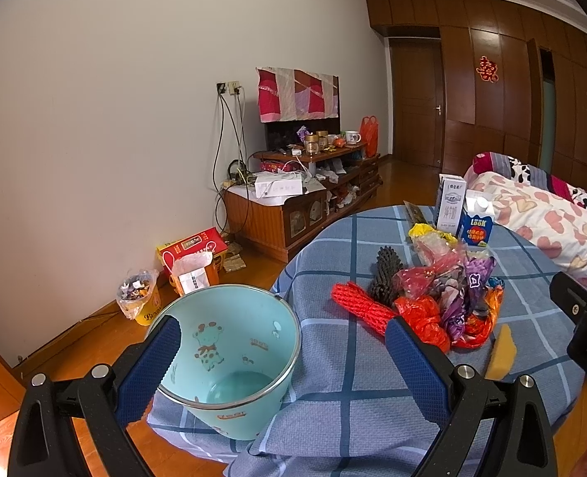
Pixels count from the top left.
What's the additional depth of the surface at (x=362, y=116) compared with the surface at (x=273, y=261)?
=> Looks like 1.34 metres.
The surface at (x=115, y=171) and the surface at (x=248, y=68): how much farther off is the second one?
=> 0.42 metres more distance.
In this image, is the surface at (x=403, y=148) over 6 metres away from the camera? Reply YES or NO.
=> NO
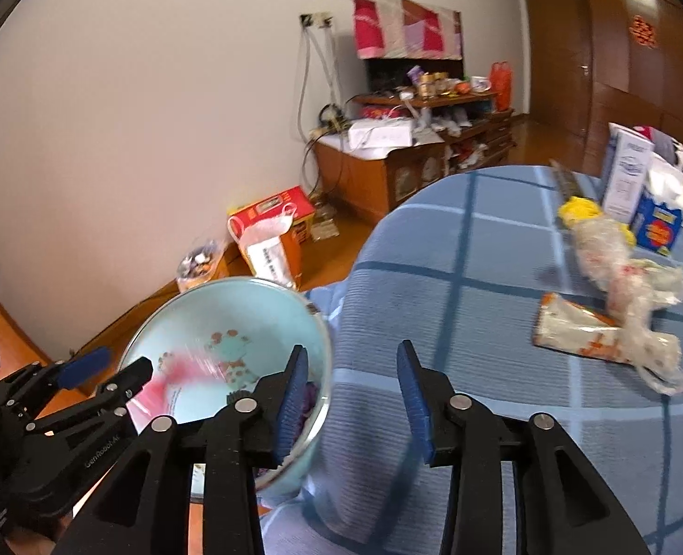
What's the additional depth of the surface at (x=323, y=177) compared with the surface at (x=348, y=394)?
=> Looks like 1.26 metres.
The surface at (x=134, y=370) and the surface at (x=214, y=190): how much farther off is the second one?
=> 1.01 metres more distance.
In this image, is the surface at (x=262, y=71) over 0.5 metres away from the camera? Reply YES or NO.
=> YES
